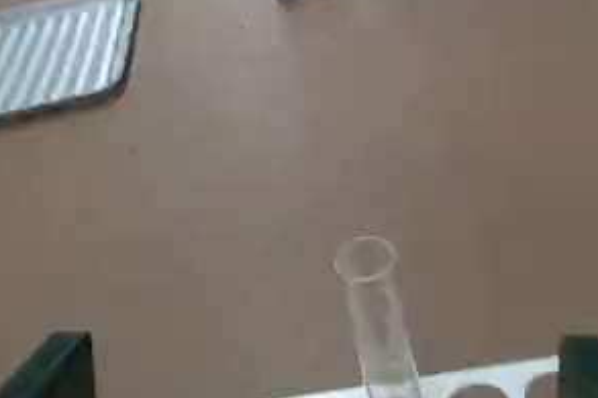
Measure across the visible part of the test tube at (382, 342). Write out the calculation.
True size: about 1.7 cm
Edges: (357, 349), (407, 337)
Size in pixels = sqrt((407 - 357)^2 + (349 - 337)^2) = 51 px
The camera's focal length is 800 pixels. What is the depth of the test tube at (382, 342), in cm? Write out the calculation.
Depth = focal length * true size / size in pixels = 800 * 1.7 / 51 = 26.7 cm
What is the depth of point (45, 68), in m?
0.780
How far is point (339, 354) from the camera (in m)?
0.430
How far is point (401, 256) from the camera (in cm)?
48.6
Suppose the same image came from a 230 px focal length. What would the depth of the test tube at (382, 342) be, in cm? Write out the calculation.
Depth = focal length * true size / size in pixels = 230 * 1.7 / 51 = 7.7 cm
